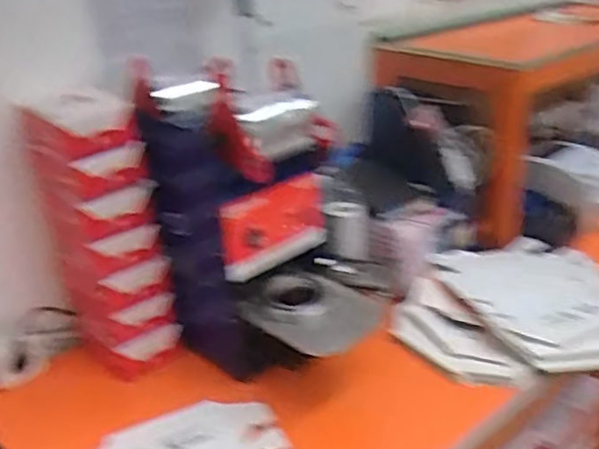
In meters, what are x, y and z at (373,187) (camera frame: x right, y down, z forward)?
(0.157, -0.079, 1.385)

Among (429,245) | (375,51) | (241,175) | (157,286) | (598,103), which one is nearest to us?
(241,175)

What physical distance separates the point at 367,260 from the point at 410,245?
9.2 centimetres

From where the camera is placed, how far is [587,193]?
1.536 m

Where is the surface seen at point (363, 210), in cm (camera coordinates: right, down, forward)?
(12.8, -2.7, 130.5)

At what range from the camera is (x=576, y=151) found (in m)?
1.705

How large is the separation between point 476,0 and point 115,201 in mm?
1385

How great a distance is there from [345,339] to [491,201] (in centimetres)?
82.4

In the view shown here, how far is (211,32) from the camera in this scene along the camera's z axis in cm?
121.4

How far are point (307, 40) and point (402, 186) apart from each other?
366 mm

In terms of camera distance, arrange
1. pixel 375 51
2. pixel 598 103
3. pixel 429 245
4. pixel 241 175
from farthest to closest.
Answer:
pixel 598 103, pixel 375 51, pixel 429 245, pixel 241 175

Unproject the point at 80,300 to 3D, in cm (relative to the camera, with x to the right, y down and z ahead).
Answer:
(-37.4, 13.0, 113.5)

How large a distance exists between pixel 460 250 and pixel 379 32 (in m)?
0.589

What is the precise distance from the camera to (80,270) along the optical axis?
1.095m

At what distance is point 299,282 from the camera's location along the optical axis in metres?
1.134

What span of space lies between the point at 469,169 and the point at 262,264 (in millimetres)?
588

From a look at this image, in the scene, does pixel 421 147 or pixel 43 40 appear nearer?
pixel 43 40

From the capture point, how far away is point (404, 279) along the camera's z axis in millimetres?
1302

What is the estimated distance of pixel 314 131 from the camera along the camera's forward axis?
39.89 inches

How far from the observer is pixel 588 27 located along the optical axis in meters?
1.859

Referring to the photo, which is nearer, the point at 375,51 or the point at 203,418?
the point at 203,418

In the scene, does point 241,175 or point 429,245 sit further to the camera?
point 429,245

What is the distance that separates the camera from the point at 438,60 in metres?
1.495
